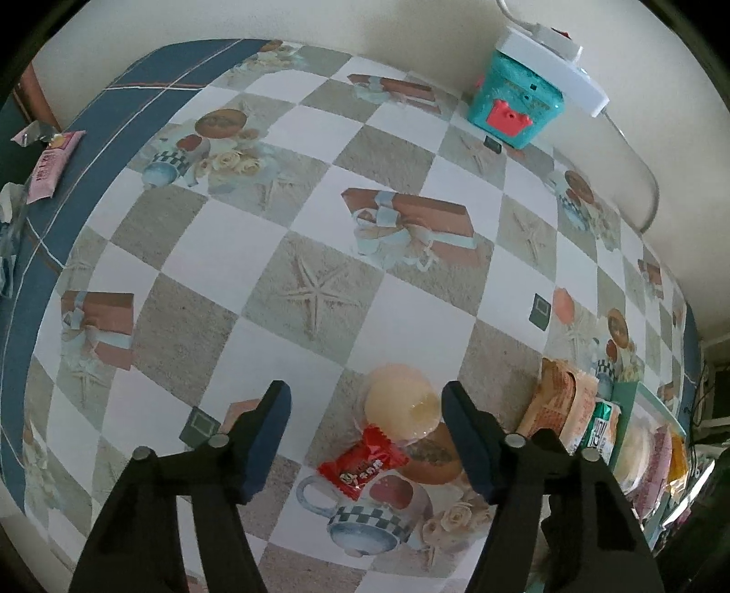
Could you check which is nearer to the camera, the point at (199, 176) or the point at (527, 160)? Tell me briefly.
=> The point at (199, 176), I think.
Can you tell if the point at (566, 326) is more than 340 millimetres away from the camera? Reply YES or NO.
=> NO.
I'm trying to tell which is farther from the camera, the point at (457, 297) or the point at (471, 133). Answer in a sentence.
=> The point at (471, 133) is the more distant one.
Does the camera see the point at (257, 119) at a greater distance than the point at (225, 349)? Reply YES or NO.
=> YES.
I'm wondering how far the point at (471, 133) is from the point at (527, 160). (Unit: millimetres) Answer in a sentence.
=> It's about 70 millimetres.
